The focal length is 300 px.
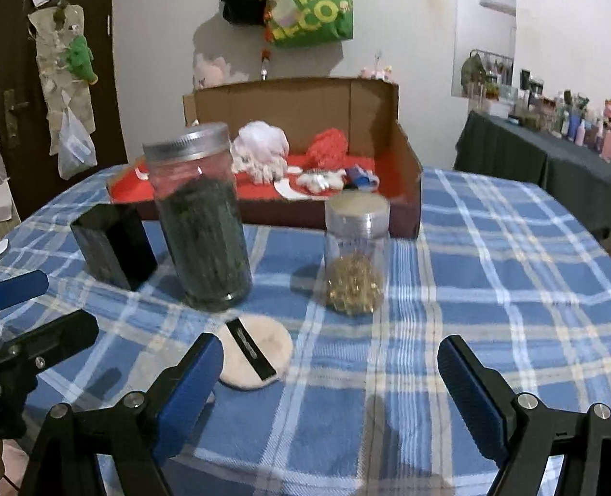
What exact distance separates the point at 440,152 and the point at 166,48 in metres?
1.443

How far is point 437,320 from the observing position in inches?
7.38

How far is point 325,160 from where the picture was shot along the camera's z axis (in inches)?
16.09

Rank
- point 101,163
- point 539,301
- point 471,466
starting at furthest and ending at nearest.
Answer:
point 101,163 > point 539,301 > point 471,466

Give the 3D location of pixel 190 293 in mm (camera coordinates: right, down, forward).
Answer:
(-84, 33, 205)

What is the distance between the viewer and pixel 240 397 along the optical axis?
0.153 metres

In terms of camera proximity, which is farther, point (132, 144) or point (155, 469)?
point (132, 144)

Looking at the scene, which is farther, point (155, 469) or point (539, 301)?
point (539, 301)

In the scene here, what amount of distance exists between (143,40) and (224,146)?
5.343ft

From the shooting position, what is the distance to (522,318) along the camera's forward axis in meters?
0.176

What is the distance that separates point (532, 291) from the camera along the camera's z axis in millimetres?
201

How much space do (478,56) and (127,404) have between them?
145.1 cm

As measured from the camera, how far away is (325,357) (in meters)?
0.173

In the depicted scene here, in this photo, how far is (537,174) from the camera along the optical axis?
575 millimetres

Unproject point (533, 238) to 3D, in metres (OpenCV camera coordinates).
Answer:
(0.263, -0.013, 0.272)

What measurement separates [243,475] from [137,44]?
1.800 meters

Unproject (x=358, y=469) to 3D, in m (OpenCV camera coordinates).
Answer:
(0.024, 0.107, 0.113)

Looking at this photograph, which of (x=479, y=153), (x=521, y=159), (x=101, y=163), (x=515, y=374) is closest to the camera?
(x=515, y=374)

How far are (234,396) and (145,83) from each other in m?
1.681

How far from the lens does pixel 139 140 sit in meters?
1.448

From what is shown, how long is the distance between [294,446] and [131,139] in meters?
1.831

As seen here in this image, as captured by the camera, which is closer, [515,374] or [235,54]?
[515,374]

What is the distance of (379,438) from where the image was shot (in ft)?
0.415
